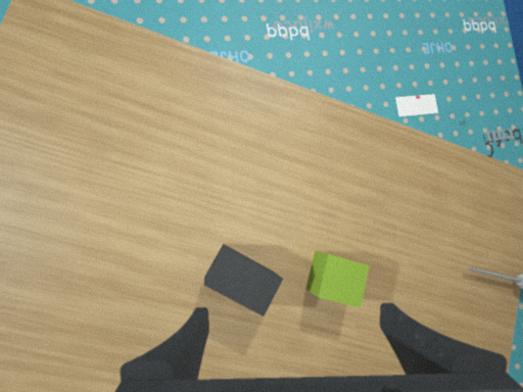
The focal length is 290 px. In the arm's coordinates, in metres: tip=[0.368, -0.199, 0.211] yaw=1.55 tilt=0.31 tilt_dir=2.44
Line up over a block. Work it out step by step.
Block: at (242, 280)
Spot straight below the gripper: (246, 266)
Gap right in the picture ≈ -0.004 m
Gap up in the picture ≈ -0.012 m
Picture right, in the arm's axes = (cos(yaw), sin(yaw)) = (cos(1.55), sin(1.55)) = (0.021, 1.000)
Picture up, in the arm's axes = (-sin(yaw), cos(yaw)) = (-1.000, 0.021)
Move = gap right × picture right + gap up × picture up = -0.004 × (0.021, 1.000) + (-0.012) × (-1.000, 0.021) = (0.012, -0.004) m
Target = tip + move = (0.368, -0.199) + (0.012, -0.004) = (0.380, -0.203) m
Distance to move = √(0.012² + (-0.004)²) = 0.013 m
Already lined up (within 0.02 m)? 0.013 < 0.02, so yes
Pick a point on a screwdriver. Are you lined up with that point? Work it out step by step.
Screwdriver: at (517, 279)
Spot straight below the gripper: (246, 266)
Gap right in the picture ≈ 0.316 m
Gap up in the picture ≈ -0.037 m
Picture right, in the arm's axes = (cos(yaw), sin(yaw)) = (cos(1.55), sin(1.55)) = (0.021, 1.000)
Picture up, in the arm's axes = (-sin(yaw), cos(yaw)) = (-1.000, 0.021)
Move = gap right × picture right + gap up × picture up = 0.316 × (0.021, 1.000) + (-0.037) × (-1.000, 0.021) = (0.044, 0.315) m
Target = tip + move = (0.368, -0.199) + (0.044, 0.315) = (0.412, 0.116) m
Distance to move = √(0.044² + 0.315²) = 0.318 m
Lined up (within 0.02 m)? 0.318 ≥ 0.02, so no
